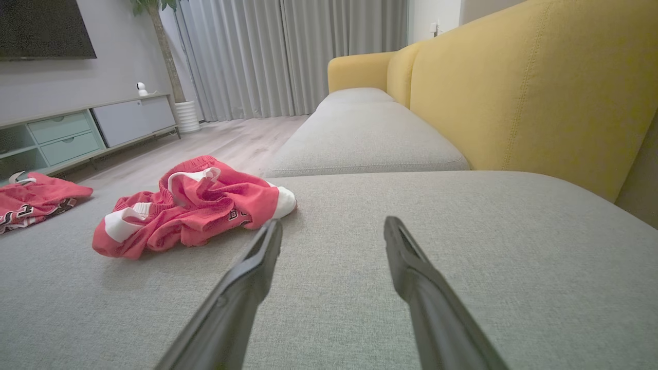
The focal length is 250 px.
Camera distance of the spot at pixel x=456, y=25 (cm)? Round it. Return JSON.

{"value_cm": 154}

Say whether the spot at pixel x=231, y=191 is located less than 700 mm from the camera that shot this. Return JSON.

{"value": true}

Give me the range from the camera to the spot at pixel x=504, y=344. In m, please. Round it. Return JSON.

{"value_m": 0.18}

